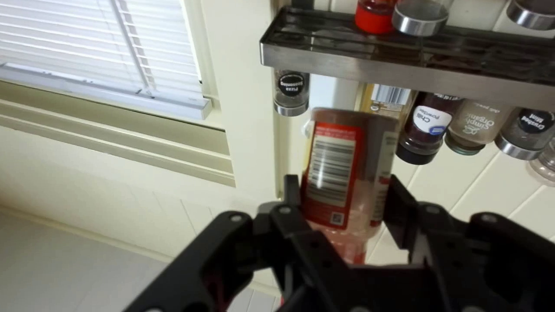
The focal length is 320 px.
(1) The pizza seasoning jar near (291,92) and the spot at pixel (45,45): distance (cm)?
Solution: 59.8
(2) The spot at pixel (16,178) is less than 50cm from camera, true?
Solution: no
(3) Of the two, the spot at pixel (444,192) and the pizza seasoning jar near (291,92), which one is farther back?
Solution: spot at pixel (444,192)
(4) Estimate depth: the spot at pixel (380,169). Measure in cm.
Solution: 14.4
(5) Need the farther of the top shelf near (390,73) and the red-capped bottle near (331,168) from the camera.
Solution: top shelf
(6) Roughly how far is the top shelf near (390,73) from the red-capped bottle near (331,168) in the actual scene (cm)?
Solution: 18.3
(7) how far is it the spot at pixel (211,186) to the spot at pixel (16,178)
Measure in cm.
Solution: 81.7
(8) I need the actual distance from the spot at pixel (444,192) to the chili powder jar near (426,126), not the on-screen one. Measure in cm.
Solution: 22.9
